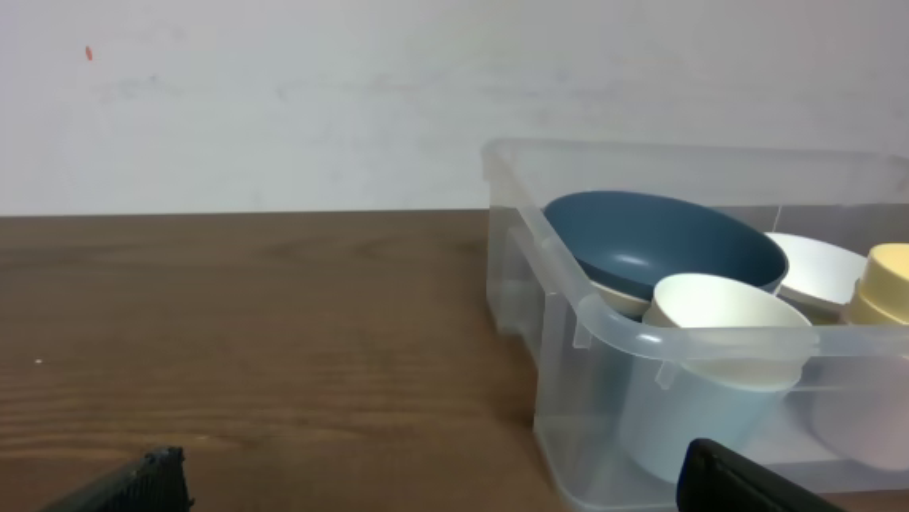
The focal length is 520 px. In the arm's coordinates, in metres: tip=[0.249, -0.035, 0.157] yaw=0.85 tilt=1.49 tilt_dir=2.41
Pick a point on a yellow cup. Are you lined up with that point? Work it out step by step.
Yellow cup: at (893, 280)
Where the gripper would land if lowered straight down: below the image
Gap right in the image ~ 0.252 m
Gap up in the image ~ 0.168 m
Image right, in the arm's axes = (cos(yaw), sin(yaw)) = (cos(0.85), sin(0.85)) = (0.660, 0.751)
Image up, in the arm's axes = (-sin(yaw), cos(yaw)) = (-0.751, 0.660)
Move = gap right * image right + gap up * image up = 0.252 * (0.660, 0.751) + 0.168 * (-0.751, 0.660) = (0.040, 0.300) m
New position = tip + move = (0.249, -0.035) + (0.040, 0.300) = (0.289, 0.265) m
Distance to move = sqrt(0.040**2 + 0.300**2) = 0.303 m
Lined up (within 0.02 m)? 0.303 >= 0.02, so no
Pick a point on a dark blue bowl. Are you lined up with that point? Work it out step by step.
Dark blue bowl: at (639, 237)
Where the gripper would land if lowered straight down: below the image
Gap right in the image ~ 0.195 m
Gap up in the image ~ 0.335 m
Image right, in the arm's axes = (cos(yaw), sin(yaw)) = (cos(0.85), sin(0.85)) = (0.660, 0.751)
Image up, in the arm's axes = (-sin(yaw), cos(yaw)) = (-0.751, 0.660)
Move = gap right * image right + gap up * image up = 0.195 * (0.660, 0.751) + 0.335 * (-0.751, 0.660) = (-0.123, 0.368) m
New position = tip + move = (0.249, -0.035) + (-0.123, 0.368) = (0.126, 0.333) m
Distance to move = sqrt((-0.123)**2 + 0.368**2) = 0.388 m
Lined up (within 0.02 m)? 0.388 >= 0.02, so no
